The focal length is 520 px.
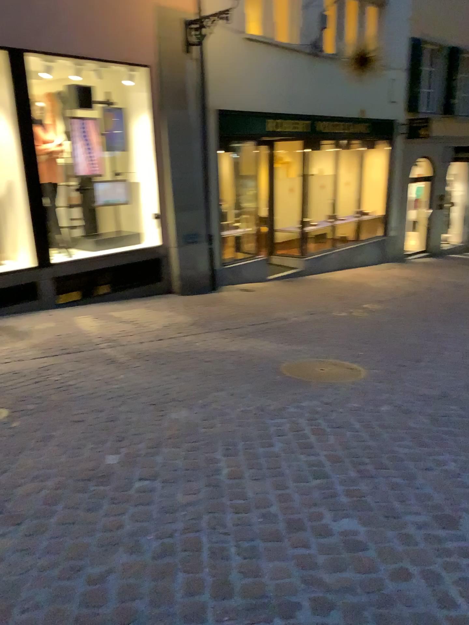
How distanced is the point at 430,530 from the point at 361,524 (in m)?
0.27

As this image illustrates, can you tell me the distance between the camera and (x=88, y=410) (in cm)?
331

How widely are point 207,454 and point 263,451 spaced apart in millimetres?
299

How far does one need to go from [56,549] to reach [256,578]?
757mm

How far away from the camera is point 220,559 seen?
6.22 ft

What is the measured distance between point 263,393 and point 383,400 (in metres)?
0.82

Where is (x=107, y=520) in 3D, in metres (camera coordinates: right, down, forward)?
(-0.52, 0.88, 2.12)

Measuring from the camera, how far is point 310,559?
1913mm

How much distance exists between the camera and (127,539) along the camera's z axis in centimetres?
200

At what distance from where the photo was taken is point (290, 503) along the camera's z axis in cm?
228

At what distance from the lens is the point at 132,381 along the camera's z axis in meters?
3.92

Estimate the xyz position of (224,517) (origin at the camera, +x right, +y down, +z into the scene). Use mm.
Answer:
(-36, 882, 2154)

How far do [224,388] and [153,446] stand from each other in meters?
1.04

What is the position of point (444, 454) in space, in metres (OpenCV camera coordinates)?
(1.12, 0.79, 2.74)

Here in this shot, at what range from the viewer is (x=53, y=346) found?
493 cm

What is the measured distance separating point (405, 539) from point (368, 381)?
2008mm

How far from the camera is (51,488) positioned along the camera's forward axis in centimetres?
236

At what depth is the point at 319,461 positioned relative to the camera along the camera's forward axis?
2.66 meters
